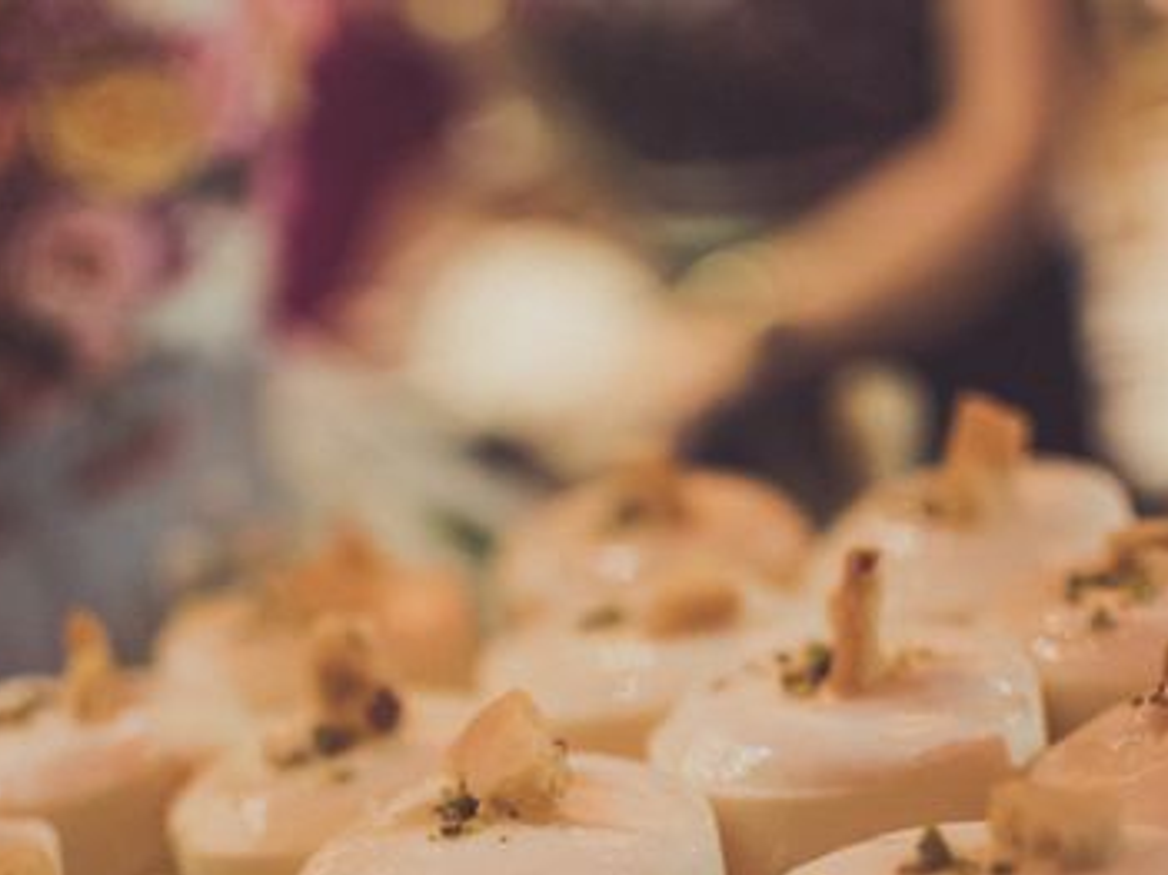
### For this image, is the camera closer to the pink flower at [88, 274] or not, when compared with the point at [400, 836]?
No

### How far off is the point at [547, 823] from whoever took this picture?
78.3 centimetres

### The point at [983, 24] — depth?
145.6 centimetres

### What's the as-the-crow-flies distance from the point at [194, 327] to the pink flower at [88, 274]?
7.2 centimetres

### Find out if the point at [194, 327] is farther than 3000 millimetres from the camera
No

